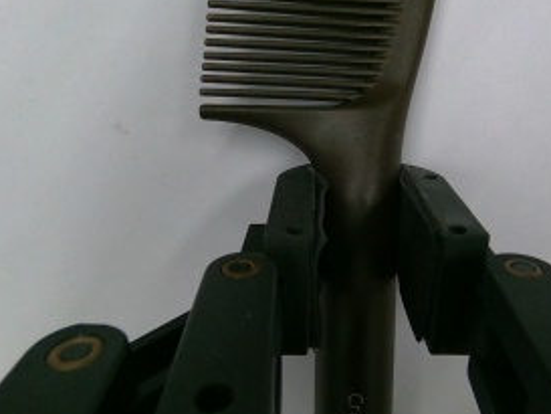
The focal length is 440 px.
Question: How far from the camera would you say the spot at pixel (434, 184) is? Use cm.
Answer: It's about 8.3cm away.

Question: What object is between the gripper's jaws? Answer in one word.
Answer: Comb

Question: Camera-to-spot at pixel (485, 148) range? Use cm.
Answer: About 10.2cm from the camera.

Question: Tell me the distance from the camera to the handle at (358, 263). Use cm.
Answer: Somewhere near 8.6cm.

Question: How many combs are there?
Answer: Just one.

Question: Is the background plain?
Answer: Yes, the background is a plain, pale surface.

